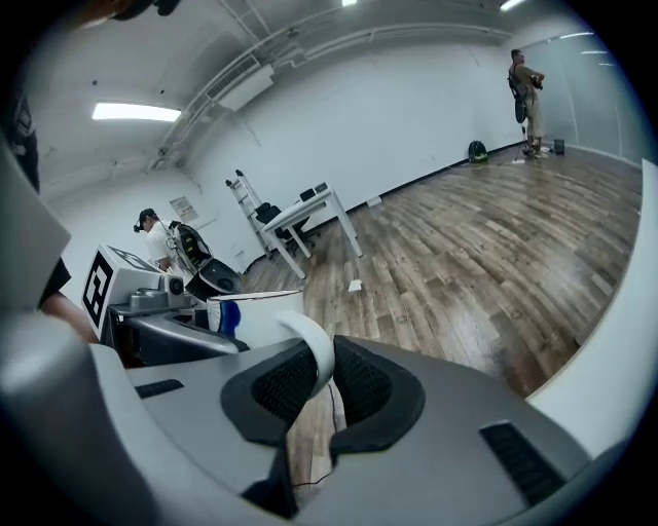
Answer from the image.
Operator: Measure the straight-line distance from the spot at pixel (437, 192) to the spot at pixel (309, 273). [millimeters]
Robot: About 2172 mm apart.
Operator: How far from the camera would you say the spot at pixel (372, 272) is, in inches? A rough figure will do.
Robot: Roughly 52 in.
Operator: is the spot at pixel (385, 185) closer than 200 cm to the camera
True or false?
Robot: False.
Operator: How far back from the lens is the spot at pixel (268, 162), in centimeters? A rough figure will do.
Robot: Looks like 268 cm.
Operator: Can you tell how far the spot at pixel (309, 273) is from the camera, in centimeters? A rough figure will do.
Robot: Approximately 189 cm.
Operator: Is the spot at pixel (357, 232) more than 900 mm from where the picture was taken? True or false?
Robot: True.
